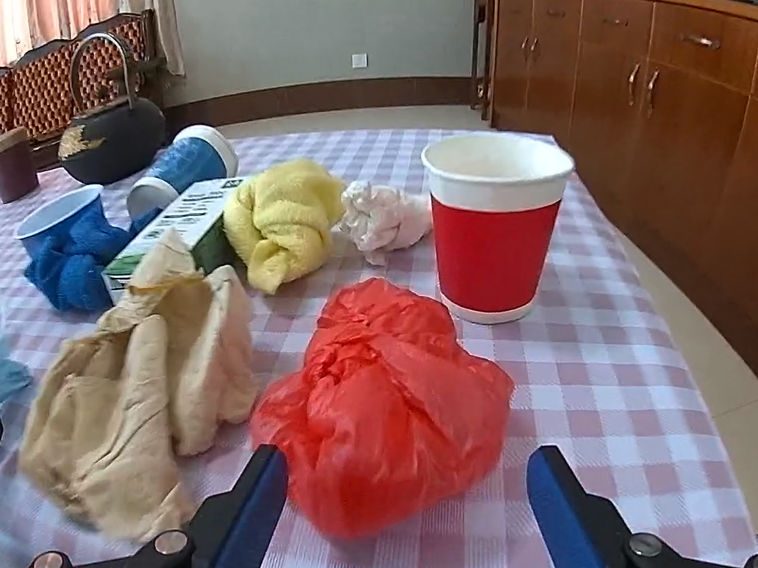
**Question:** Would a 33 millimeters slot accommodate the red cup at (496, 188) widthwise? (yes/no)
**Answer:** No.

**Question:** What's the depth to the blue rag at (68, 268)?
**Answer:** 226 millimeters.

